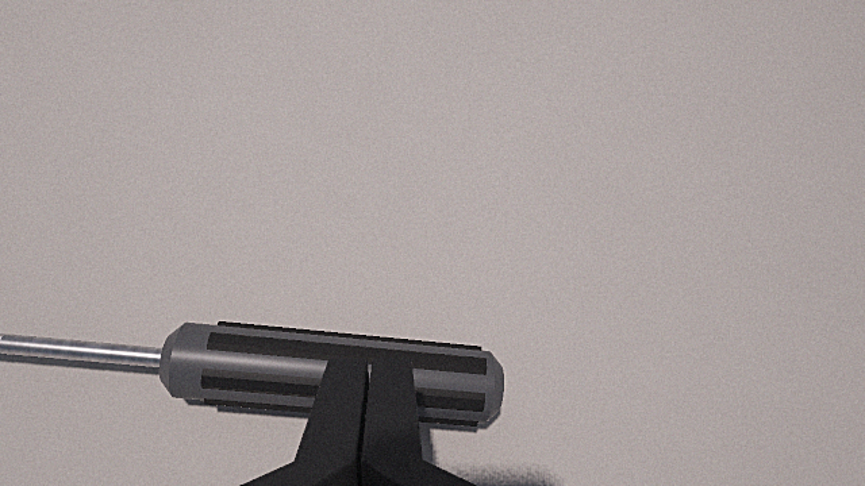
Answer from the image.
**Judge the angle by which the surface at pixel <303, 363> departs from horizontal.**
5°

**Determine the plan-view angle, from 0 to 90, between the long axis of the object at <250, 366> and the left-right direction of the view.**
3°

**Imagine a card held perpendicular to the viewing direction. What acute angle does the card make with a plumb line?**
65°

